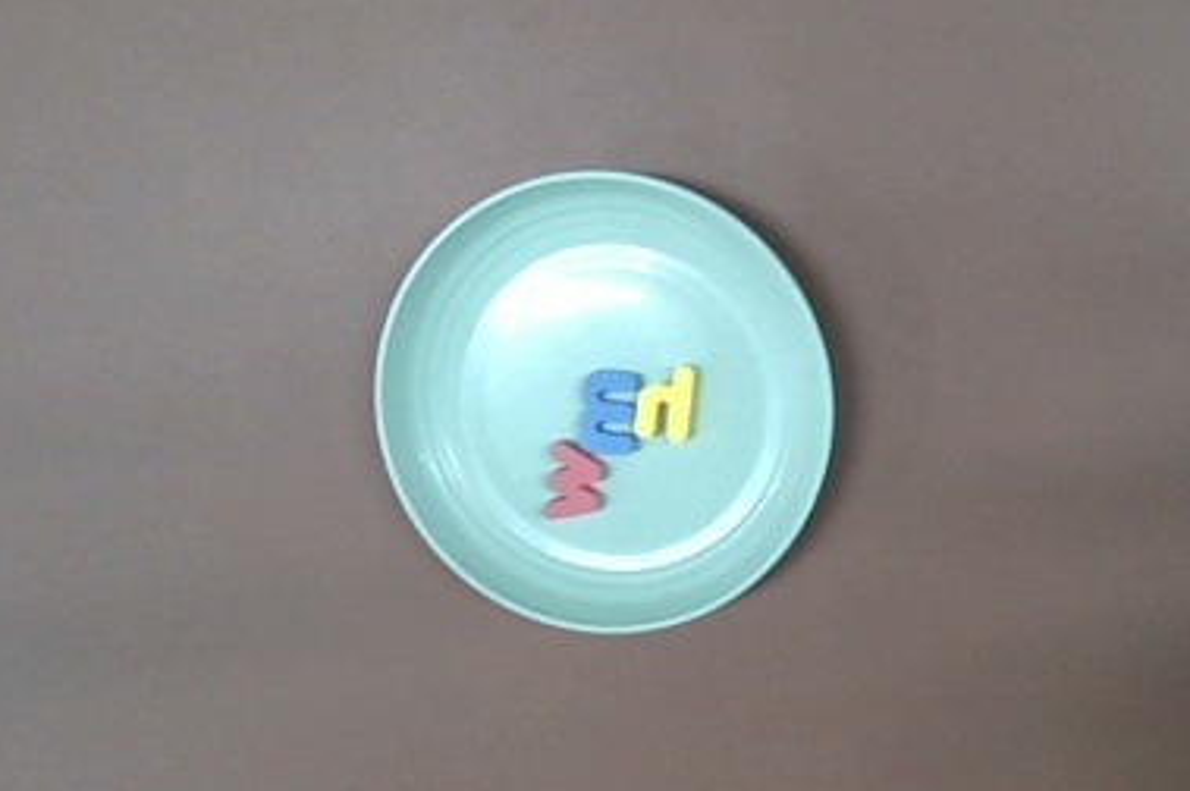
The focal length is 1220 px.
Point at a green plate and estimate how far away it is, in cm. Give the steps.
Position in the image: (604, 371)
Edge pixels: (605, 174), (605, 629)
Apparent size = 629 - 174 = 455 px
Physical size ≈ 19.7 cm
Distance from the camera = focal length · physical size / apparent size = 1220 · 19.7 / 455 = 52.8 cm
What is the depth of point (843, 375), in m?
0.53
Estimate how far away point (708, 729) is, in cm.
57.4
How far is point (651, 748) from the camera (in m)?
0.58
